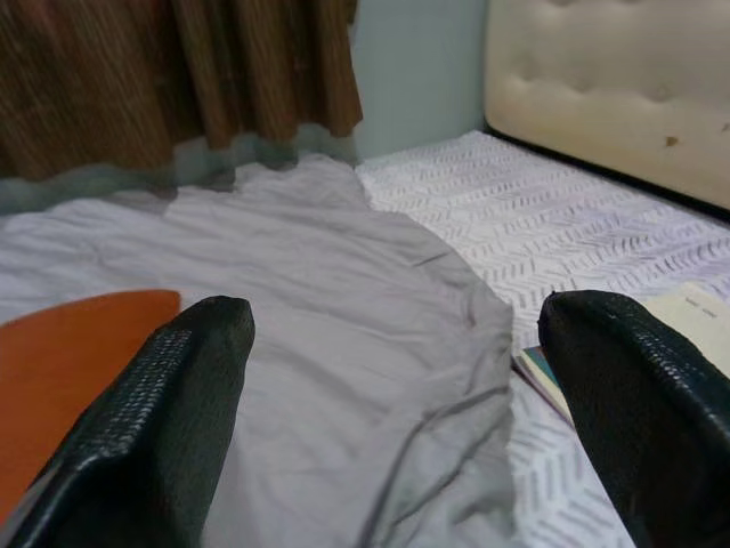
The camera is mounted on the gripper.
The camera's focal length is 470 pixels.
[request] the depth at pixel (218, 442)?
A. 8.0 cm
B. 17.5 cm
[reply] A. 8.0 cm
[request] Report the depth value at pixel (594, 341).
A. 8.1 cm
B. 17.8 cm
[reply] A. 8.1 cm
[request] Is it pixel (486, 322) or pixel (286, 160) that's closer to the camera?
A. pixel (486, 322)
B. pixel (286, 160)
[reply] A. pixel (486, 322)
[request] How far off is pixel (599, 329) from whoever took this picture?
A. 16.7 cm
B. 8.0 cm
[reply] B. 8.0 cm
